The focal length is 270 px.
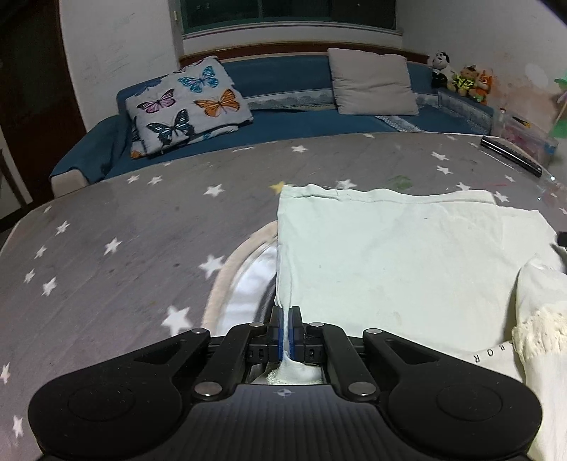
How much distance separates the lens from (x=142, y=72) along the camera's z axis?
126.3cm

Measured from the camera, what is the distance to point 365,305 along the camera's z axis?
0.579 ft

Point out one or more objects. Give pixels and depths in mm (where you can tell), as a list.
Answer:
- pale band (248, 277)
- pale green garment (390, 255): 204 mm
- blue sofa (301, 121): 1369 mm
- star-print table cover (106, 231): 267 mm

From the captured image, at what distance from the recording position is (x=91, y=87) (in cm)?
117.9

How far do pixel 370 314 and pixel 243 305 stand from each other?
9.3 centimetres

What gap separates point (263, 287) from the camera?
0.202m

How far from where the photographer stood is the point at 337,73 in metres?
1.381

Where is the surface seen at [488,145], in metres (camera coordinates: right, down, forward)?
(0.438, -0.221, 0.408)

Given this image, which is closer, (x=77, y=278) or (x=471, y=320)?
(x=471, y=320)

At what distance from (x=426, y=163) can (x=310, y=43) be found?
1904 millimetres

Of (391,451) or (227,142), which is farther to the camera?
(227,142)

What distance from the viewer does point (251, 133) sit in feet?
4.124

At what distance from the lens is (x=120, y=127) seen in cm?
124.0

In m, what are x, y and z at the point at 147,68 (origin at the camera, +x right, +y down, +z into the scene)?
(-0.923, -1.197, 1.261)

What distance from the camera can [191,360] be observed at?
75 mm

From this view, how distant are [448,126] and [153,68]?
1.990 meters

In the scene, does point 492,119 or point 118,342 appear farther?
point 492,119

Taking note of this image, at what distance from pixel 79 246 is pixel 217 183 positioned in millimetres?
199
